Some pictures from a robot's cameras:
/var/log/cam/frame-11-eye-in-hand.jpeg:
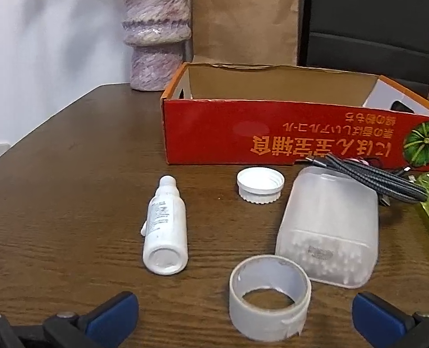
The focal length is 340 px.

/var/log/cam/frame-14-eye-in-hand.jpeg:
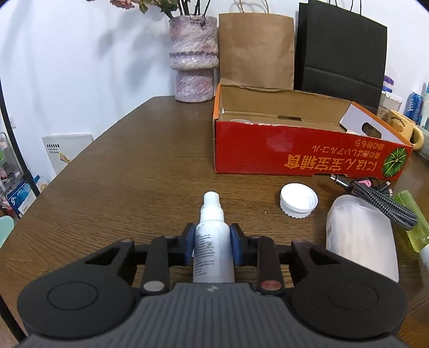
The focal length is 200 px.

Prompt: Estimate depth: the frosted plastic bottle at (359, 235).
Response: 12.1 centimeters

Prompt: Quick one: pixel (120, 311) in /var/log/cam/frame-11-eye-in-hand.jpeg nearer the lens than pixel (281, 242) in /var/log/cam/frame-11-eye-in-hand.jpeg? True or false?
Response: true

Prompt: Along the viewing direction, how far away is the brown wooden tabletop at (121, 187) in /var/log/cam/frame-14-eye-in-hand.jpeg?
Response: 22.8 centimeters

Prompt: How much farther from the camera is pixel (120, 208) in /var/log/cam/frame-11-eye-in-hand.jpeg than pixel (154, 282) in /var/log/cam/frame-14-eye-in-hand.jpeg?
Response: 21.9 centimeters

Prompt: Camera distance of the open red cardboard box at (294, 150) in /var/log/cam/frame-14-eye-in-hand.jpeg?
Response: 22.1 centimeters

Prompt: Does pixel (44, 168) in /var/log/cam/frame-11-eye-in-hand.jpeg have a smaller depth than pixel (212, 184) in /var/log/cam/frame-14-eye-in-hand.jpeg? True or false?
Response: false

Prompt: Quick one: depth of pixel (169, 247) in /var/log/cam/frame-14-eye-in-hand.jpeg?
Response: 10.0 centimeters

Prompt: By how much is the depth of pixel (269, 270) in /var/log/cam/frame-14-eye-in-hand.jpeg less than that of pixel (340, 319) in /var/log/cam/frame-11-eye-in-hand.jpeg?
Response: 10.3 centimeters

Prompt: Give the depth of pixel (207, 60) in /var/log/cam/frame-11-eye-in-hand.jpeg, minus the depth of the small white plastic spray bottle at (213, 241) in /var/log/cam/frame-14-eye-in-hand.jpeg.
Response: 51.8 centimeters

